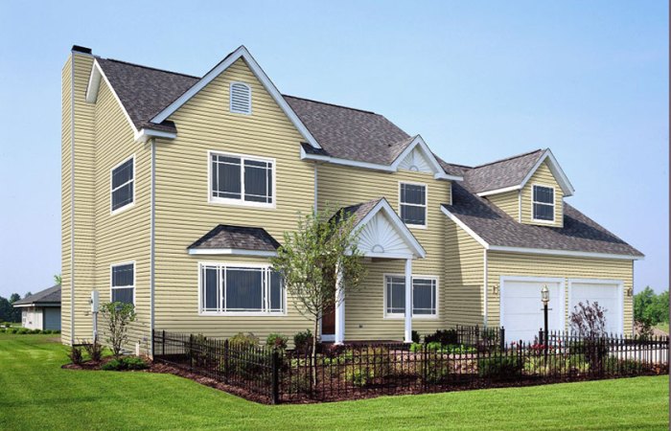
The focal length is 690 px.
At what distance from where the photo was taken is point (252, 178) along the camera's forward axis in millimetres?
23359

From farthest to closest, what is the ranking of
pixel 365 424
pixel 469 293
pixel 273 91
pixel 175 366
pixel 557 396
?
pixel 469 293
pixel 273 91
pixel 175 366
pixel 557 396
pixel 365 424

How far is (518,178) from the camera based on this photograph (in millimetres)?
30797

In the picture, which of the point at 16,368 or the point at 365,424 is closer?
the point at 365,424

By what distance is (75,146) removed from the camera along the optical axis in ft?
90.1

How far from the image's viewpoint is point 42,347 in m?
27.9

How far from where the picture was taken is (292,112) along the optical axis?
24078 millimetres

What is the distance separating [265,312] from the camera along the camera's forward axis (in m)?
22.7

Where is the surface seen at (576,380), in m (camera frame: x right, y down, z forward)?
(6.41, 4.39, 18.20)

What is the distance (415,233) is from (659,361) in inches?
422

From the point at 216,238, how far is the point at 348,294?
6594 mm

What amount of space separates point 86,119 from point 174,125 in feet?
25.4

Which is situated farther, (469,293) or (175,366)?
(469,293)

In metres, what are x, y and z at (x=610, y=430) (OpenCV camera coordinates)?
(4.65, 3.65, 11.61)

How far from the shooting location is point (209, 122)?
2270 cm

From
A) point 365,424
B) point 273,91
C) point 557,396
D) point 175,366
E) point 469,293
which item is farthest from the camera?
point 469,293

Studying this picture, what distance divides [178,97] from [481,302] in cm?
1419

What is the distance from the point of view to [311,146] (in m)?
24.6

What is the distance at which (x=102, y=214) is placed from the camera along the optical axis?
26.6 m

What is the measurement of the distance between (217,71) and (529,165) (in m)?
15.4

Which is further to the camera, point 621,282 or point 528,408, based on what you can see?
point 621,282

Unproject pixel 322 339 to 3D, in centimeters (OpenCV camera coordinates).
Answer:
(-48, 457, 2520)

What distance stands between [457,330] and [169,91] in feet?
47.6
